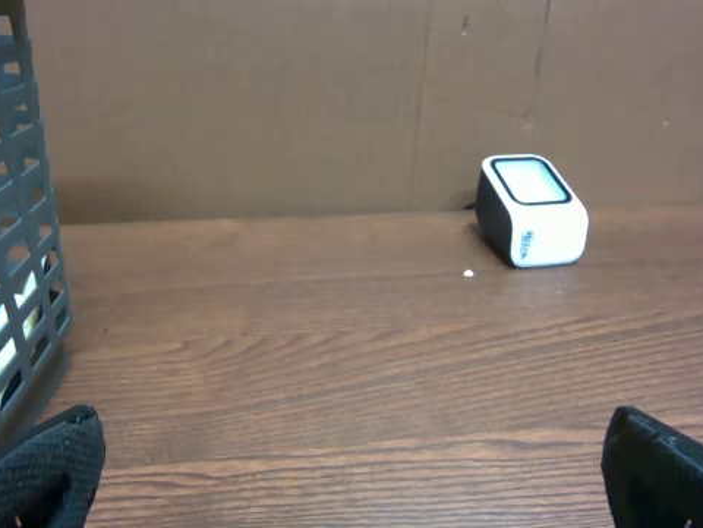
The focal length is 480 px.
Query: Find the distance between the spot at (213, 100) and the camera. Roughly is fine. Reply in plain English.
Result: It's roughly 56 centimetres from the lens.
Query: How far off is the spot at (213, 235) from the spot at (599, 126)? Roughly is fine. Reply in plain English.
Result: 52 centimetres
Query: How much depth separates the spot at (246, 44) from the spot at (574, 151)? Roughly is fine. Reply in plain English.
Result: It's 10 centimetres deeper.
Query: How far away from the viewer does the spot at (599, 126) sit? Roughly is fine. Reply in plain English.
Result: 63 centimetres or so.
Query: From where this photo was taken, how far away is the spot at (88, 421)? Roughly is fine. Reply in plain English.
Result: Maybe 8 centimetres.
